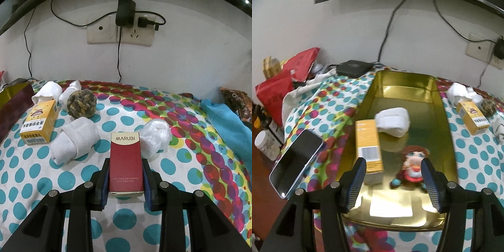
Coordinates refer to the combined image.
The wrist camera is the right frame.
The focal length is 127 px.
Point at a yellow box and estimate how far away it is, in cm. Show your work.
Pixel: (368, 143)
Edges: (355, 154), (380, 150)
Size in the image = √((380 - 355)² + (154 - 150)²) = 25 px
Real size ≈ 3.3 cm
Distance = focal length · real size / size in the image = 127 · 3.3 / 25 = 16.8 cm
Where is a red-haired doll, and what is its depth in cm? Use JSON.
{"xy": [412, 166], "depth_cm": 15.8}
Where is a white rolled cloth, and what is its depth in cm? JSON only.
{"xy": [393, 121], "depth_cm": 21.1}
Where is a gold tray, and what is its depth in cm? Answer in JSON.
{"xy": [448, 136], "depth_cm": 19.2}
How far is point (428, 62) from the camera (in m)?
0.402
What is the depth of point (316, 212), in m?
0.136
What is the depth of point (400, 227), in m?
0.137
